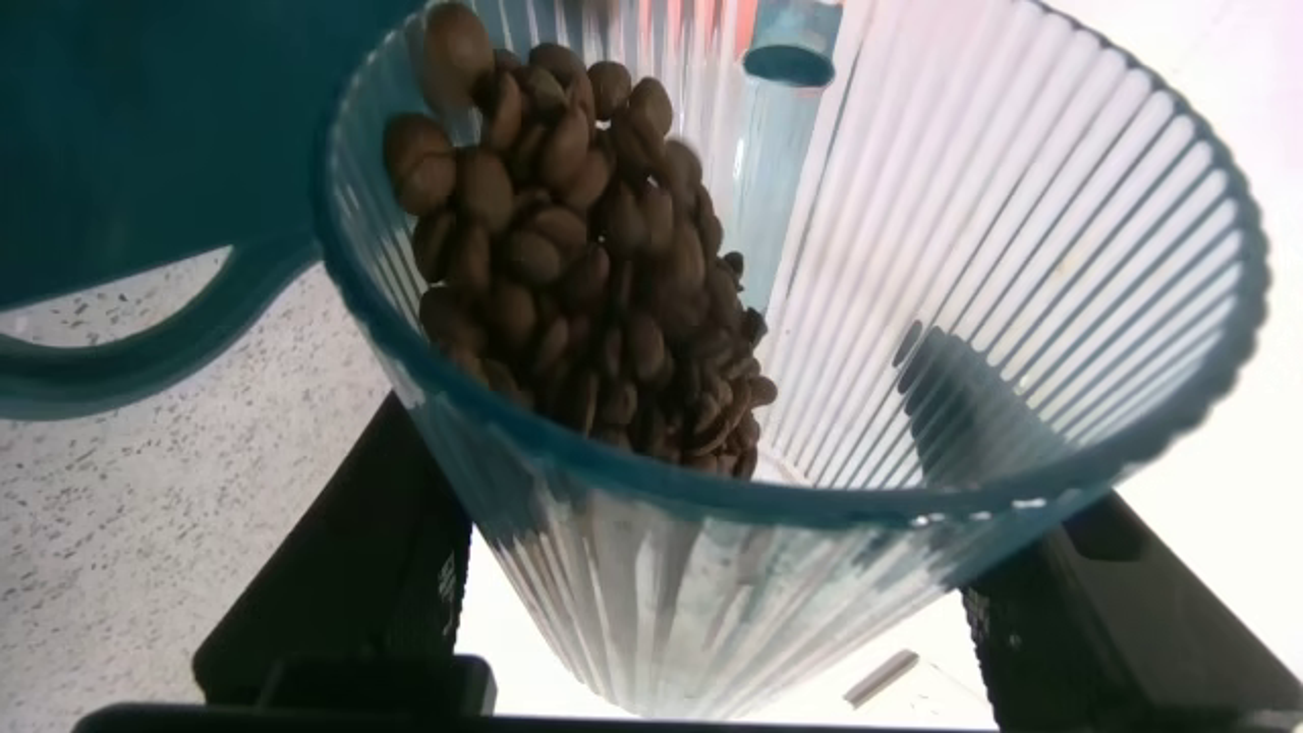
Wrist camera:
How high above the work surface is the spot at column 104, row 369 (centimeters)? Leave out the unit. 8.1
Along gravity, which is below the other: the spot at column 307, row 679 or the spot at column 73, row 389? spot at column 73, row 389
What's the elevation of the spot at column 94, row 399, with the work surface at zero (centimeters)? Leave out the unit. 8.3
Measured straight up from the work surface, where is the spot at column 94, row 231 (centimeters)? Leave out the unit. 6.9
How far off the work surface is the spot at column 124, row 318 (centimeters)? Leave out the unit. 0.0
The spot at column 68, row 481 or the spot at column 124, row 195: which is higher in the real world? spot at column 124, row 195
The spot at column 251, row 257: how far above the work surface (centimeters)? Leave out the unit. 7.9
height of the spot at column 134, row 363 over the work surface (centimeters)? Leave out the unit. 8.1
